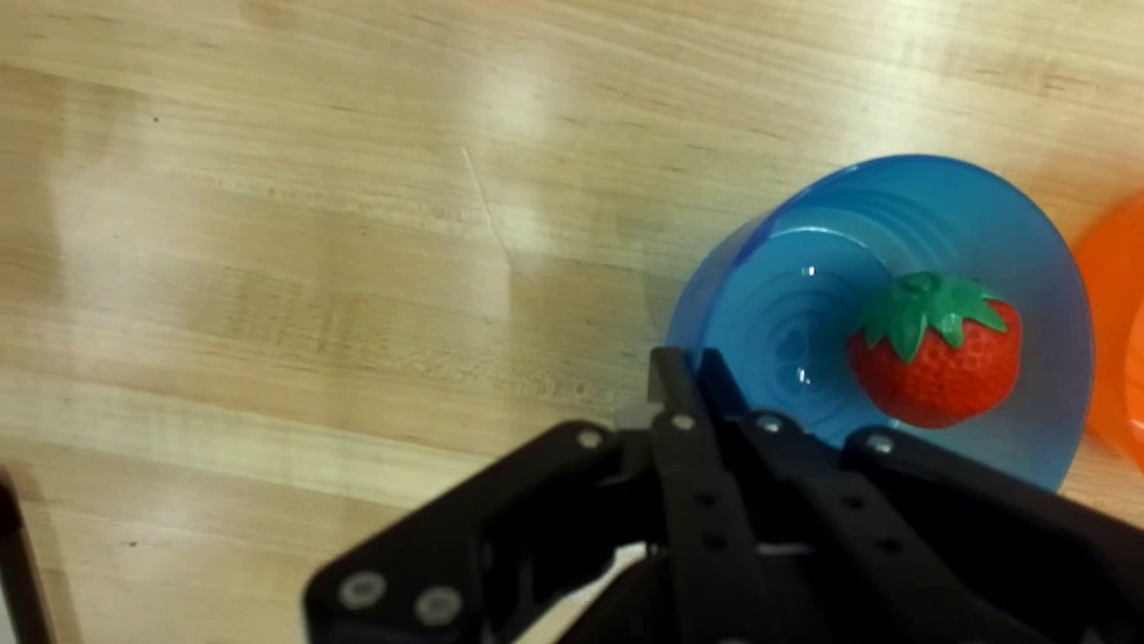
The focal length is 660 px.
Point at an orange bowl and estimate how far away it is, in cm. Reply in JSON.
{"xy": [1110, 260], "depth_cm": 21.1}
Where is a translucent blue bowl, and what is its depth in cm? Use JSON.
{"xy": [904, 216], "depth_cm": 19.2}
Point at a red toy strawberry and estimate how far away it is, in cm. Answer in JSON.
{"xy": [935, 341], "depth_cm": 18.0}
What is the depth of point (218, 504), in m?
0.248
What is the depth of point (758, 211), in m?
0.222
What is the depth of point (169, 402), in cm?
23.8
